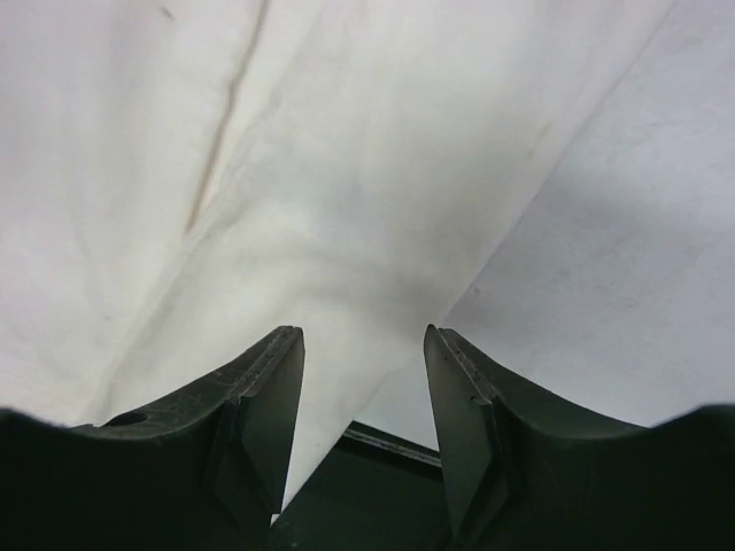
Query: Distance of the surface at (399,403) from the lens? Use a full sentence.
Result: From the lens, the surface at (399,403) is about 23.7 cm away.
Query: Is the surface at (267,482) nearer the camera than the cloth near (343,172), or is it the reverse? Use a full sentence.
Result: Looking at the surface at (267,482) and the cloth near (343,172), what sits nearer the lens is the surface at (267,482).
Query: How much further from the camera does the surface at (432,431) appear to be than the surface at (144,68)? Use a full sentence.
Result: Taking the surface at (144,68) as the reference, the surface at (432,431) is farther away by 5.8 cm.
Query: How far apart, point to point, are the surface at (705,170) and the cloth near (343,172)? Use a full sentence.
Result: The 3D distance between the surface at (705,170) and the cloth near (343,172) comes to 15.2 cm.
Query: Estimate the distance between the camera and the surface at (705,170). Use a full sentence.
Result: From where the picture was taken, the surface at (705,170) is about 18.7 cm away.
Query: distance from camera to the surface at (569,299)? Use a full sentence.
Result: The surface at (569,299) lies at roughly 21.1 cm from the camera.
